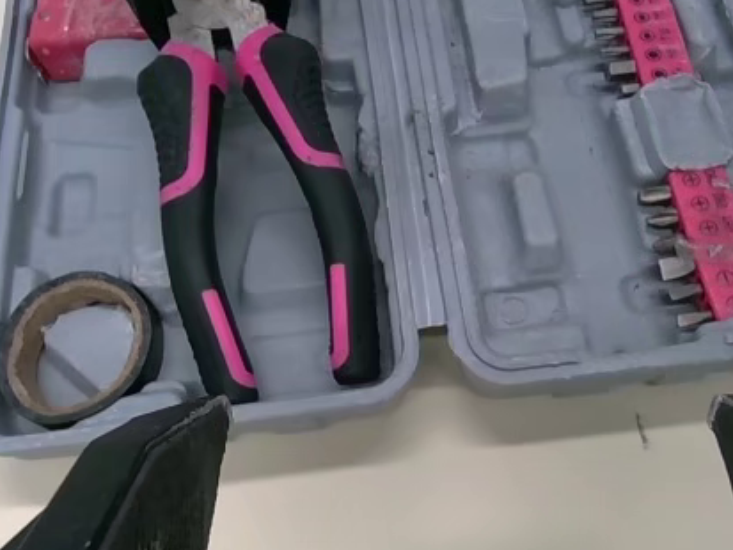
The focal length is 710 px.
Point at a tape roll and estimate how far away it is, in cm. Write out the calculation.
Pixel: (77, 291)
Endpoints: (0, 384), (154, 307)
Size in pixels = sqrt((154 - 0)^2 + (384 - 307)^2) = 172 px
True size: about 4.4 cm
Distance from the camera = focal length * true size / size in pixels = 710 * 4.4 / 172 = 18.2 cm
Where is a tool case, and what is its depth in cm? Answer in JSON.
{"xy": [499, 158], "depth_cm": 21.1}
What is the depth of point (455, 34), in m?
0.227
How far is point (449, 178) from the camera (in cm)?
19.4
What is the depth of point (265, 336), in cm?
19.6
